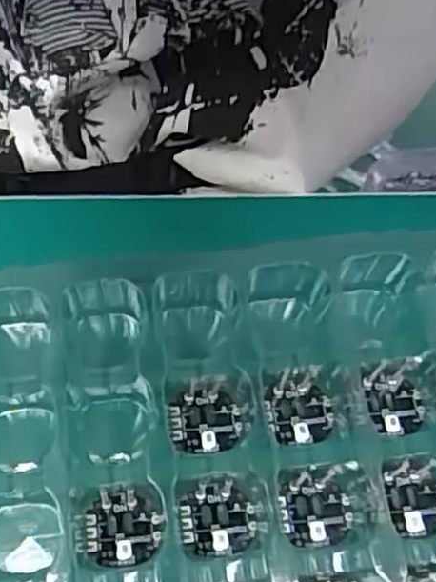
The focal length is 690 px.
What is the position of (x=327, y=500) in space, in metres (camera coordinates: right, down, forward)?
(0.035, 0.068, 0.225)

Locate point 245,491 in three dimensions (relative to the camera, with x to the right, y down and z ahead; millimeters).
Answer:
(8, 65, 222)

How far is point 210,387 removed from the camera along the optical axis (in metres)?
0.233

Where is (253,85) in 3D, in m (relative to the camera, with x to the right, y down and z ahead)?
(0.016, -0.102, 0.349)

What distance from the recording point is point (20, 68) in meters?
0.306

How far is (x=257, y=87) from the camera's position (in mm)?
349

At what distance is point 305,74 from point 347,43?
3.4cm

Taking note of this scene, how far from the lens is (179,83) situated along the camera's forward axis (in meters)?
0.346

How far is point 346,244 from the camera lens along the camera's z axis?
0.232 meters

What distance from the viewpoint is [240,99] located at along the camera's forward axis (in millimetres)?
351

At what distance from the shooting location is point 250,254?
233 mm

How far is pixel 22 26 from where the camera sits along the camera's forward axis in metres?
0.297

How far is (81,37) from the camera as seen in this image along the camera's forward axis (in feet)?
0.996

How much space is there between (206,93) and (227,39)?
0.090ft
